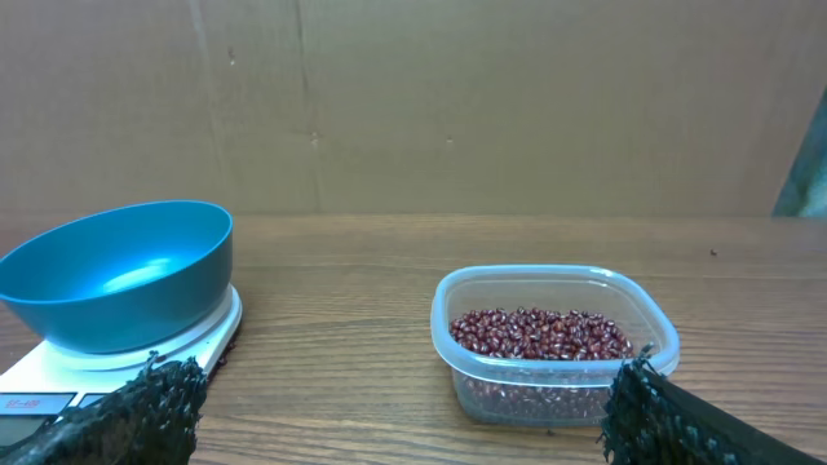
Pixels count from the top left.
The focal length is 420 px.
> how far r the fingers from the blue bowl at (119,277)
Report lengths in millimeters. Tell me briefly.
409mm, roughly.
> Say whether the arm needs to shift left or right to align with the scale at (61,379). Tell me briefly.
Confirmed: left.
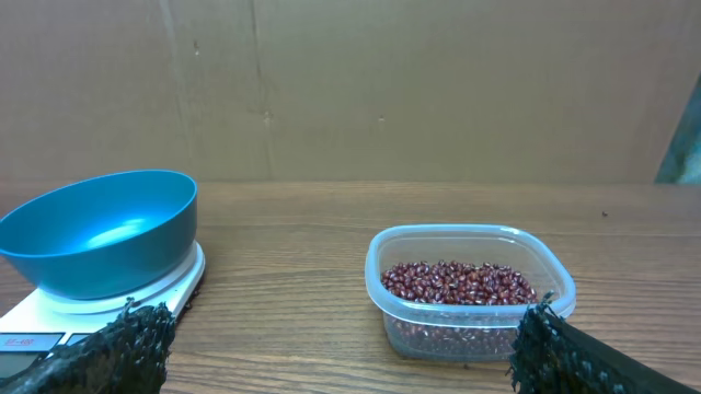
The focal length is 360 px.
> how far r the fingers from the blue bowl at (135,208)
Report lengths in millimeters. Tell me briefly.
406mm, roughly.
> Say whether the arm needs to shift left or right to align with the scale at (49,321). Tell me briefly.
Confirmed: left.
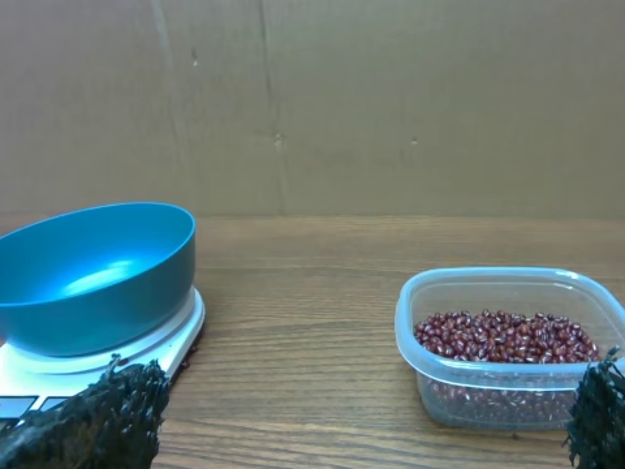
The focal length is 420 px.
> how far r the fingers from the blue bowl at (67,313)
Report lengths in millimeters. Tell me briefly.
275mm, roughly.
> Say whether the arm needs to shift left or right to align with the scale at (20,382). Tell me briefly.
Confirmed: left.
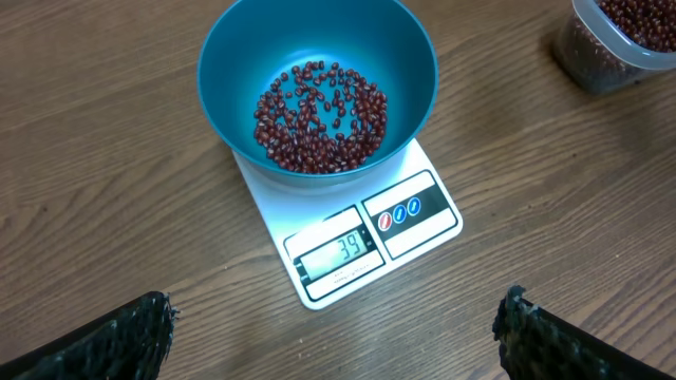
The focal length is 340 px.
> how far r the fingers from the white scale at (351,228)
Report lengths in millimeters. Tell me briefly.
192mm, roughly.
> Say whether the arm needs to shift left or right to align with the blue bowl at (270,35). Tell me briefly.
Confirmed: left.
